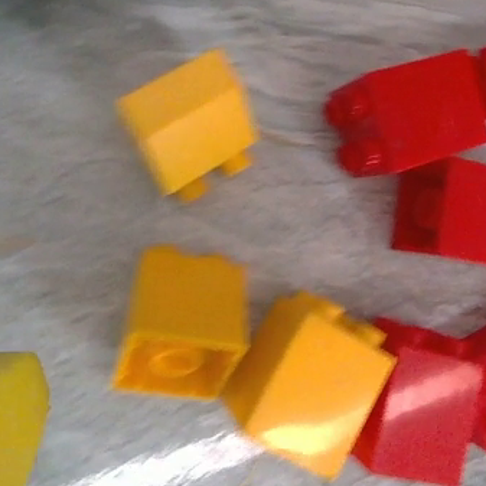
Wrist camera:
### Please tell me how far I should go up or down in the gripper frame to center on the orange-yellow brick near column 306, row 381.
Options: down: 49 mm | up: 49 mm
down: 49 mm

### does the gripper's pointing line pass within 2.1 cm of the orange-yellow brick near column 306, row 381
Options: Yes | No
No

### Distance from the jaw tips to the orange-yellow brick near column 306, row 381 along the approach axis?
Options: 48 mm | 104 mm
48 mm

